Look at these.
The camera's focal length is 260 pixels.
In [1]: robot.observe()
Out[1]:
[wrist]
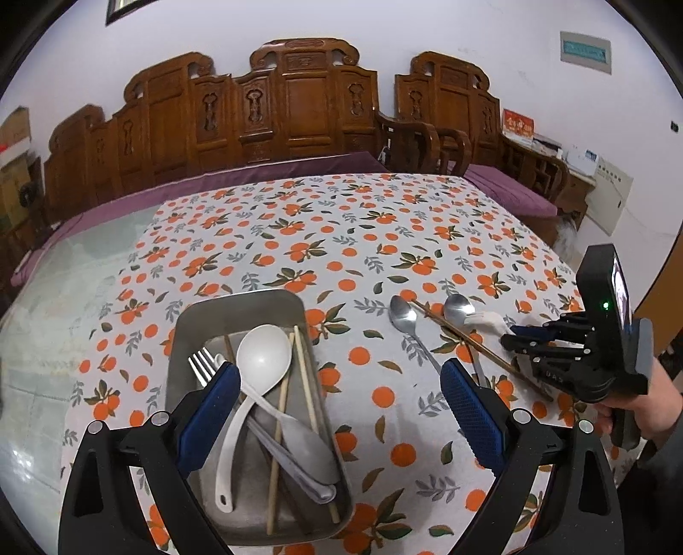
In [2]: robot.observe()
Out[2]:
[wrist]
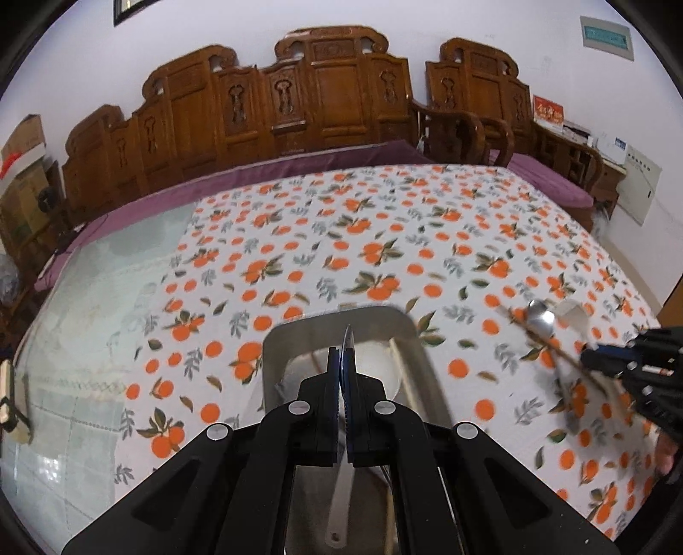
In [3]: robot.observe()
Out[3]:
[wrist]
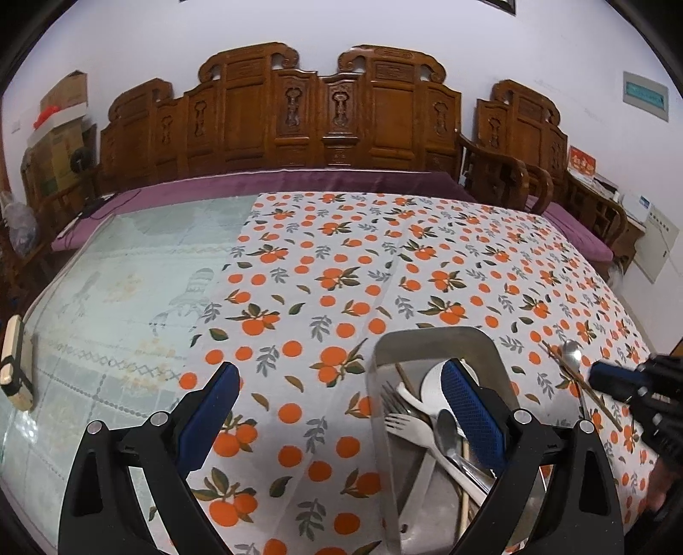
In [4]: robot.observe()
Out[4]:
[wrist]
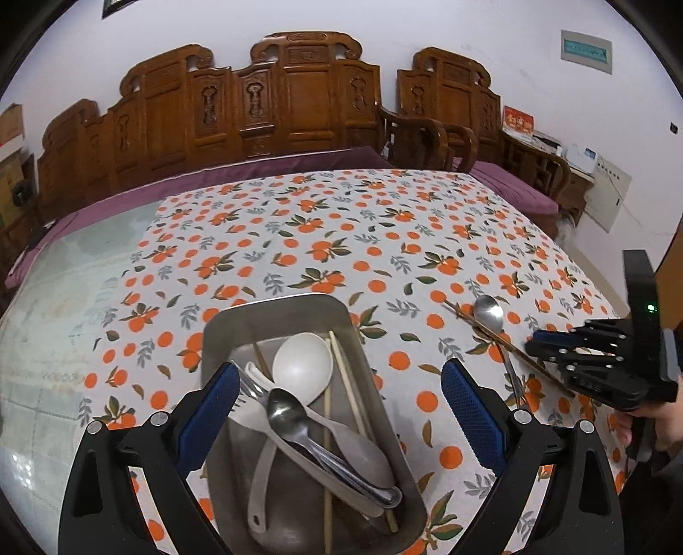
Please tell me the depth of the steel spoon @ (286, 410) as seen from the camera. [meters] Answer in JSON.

{"value_m": 0.169}

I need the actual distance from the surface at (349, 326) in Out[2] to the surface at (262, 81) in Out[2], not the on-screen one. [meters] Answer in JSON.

{"value_m": 1.228}

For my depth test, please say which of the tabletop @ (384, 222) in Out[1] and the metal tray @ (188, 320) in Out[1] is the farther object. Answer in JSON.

{"value": "tabletop"}

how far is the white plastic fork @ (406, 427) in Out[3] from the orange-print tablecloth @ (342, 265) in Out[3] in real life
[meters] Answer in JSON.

{"value_m": 0.248}

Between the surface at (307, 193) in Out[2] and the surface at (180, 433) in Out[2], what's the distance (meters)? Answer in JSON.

{"value_m": 0.461}

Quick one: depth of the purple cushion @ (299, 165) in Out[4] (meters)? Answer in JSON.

{"value_m": 0.945}

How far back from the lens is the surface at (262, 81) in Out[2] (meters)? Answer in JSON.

{"value_m": 0.871}

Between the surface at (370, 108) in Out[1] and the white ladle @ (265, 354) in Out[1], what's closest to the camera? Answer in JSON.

{"value": "white ladle @ (265, 354) in Out[1]"}

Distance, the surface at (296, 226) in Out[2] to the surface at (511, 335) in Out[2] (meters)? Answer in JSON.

{"value_m": 0.345}

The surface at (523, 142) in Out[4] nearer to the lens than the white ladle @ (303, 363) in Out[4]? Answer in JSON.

{"value": false}

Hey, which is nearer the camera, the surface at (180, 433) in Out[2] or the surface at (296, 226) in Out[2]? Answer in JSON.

{"value": "surface at (180, 433) in Out[2]"}

